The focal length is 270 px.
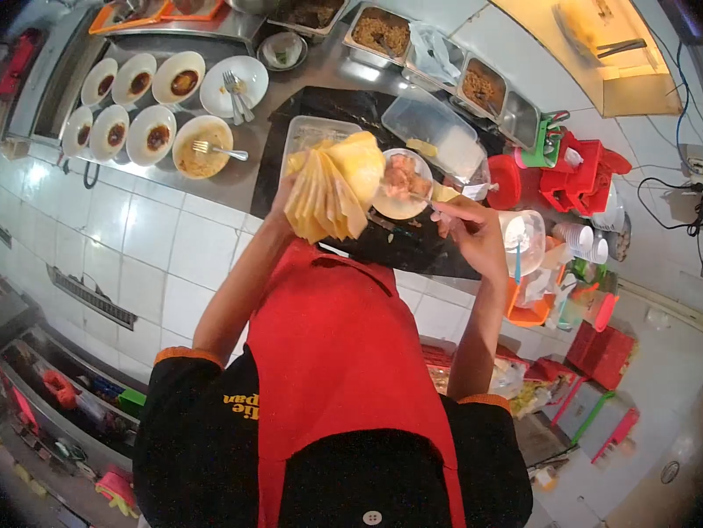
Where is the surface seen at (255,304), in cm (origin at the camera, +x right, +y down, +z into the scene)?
(-14.3, 6.0, 38.4)

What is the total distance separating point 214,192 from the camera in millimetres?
613

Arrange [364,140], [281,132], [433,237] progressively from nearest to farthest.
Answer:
[364,140] → [281,132] → [433,237]

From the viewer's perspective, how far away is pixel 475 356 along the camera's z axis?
16.49 inches

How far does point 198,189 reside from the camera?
1.992 ft

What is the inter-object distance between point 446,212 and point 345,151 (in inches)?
6.73

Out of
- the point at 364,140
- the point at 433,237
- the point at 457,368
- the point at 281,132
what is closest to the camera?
the point at 364,140

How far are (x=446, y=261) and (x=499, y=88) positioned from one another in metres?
0.551

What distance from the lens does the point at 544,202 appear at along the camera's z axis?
2.571ft

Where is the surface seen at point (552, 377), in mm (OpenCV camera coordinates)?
(2127, 1198, 2090)

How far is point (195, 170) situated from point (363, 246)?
46.8cm

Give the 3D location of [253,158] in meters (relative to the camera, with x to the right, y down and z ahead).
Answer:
(-0.239, -0.258, 0.599)

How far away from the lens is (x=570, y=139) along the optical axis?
1.879 ft

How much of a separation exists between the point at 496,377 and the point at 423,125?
5.962ft

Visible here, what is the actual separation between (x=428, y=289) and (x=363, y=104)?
49.37 inches

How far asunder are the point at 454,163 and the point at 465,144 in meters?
0.071

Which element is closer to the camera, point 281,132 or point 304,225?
point 304,225

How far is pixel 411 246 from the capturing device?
721 mm

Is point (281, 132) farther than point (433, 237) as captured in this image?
No

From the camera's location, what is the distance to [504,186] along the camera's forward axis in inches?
28.24

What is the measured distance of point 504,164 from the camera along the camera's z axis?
70.4 centimetres

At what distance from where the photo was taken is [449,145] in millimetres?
634
